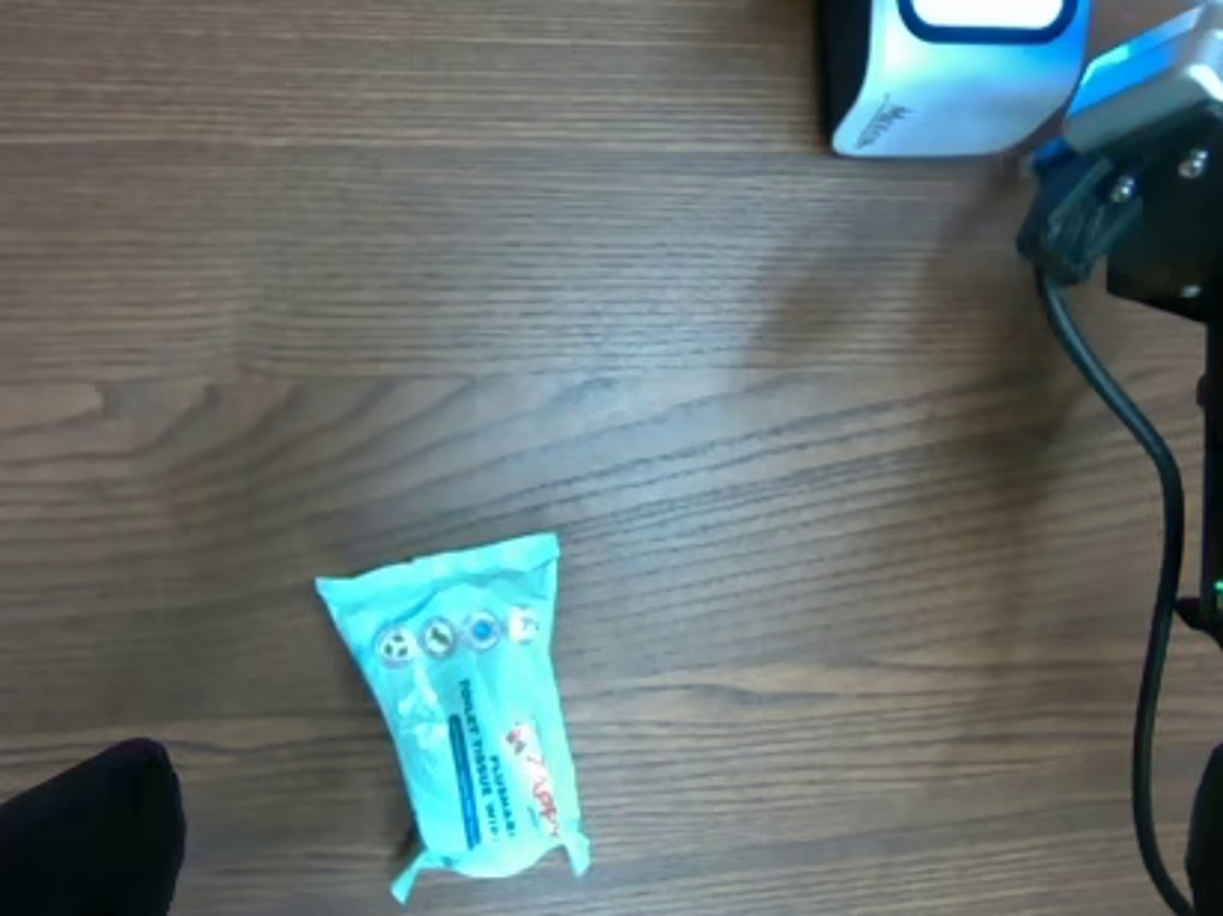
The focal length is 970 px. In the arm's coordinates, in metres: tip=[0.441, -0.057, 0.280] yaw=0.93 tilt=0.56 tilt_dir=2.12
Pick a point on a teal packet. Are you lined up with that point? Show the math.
Teal packet: pixel (444, 617)
Going straight down, the gripper lands at: (503, 587)
Gap right in the picture ≈ -0.021 m
Gap up in the picture ≈ -0.011 m
Picture right, in the arm's axes = (cos(yaw), sin(yaw)) = (cos(0.93), sin(0.93)) = (0.598, 0.802)
Picture up, in the arm's axes = (-sin(yaw), cos(yaw)) = (-0.802, 0.598)
Move = gap right × picture right + gap up × picture up = -0.021 × (0.598, 0.802) + (-0.011) × (-0.802, 0.598) = (-0.004, -0.023) m
Target = tip + move = (0.441, -0.057) + (-0.004, -0.023) = (0.437, -0.080) m
Distance to move = √((-0.004)² + (-0.023)²) = 0.023 m
Lined up (within 0.02 m)? 0.023 ≥ 0.02, so no
